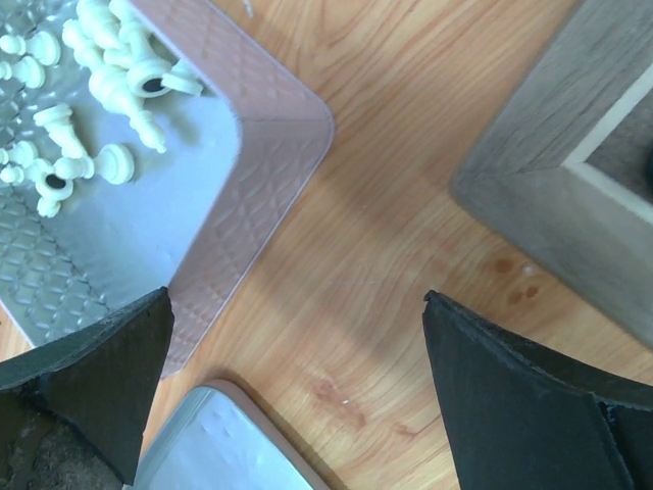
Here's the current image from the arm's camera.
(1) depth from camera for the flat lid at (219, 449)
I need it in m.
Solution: About 0.229 m.
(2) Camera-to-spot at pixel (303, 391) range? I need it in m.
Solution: About 0.195 m.
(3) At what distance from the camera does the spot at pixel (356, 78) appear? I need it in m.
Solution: About 0.151 m.
